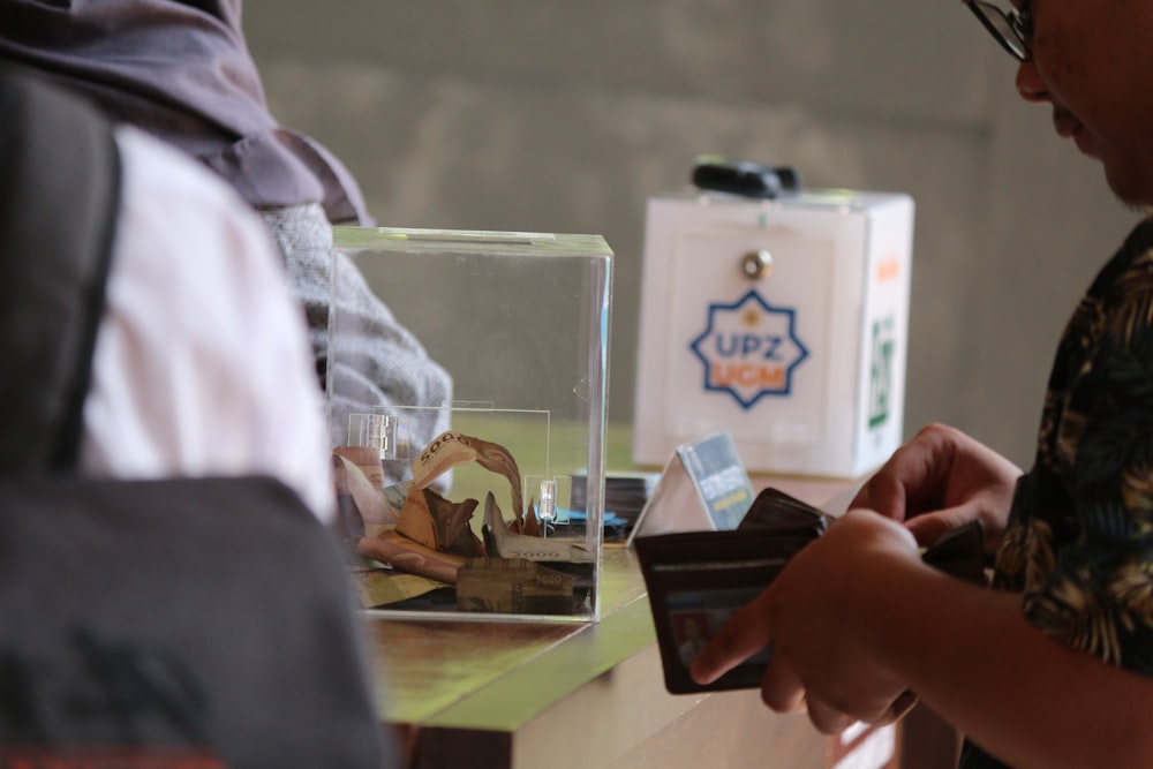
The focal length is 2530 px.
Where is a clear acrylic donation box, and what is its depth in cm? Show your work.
Pixel: (479, 442)
Endpoints: (461, 231), (482, 618)
Size in the image = √((482 - 461)² + (618 - 231)²) = 388 px
Physical size ≈ 28.0 cm
Depth = focal length × physical size / size in the image = 2530 × 28.0 / 388 = 182.6 cm
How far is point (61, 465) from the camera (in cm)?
110.3
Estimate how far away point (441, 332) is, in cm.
190.2
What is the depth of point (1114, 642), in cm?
149.2
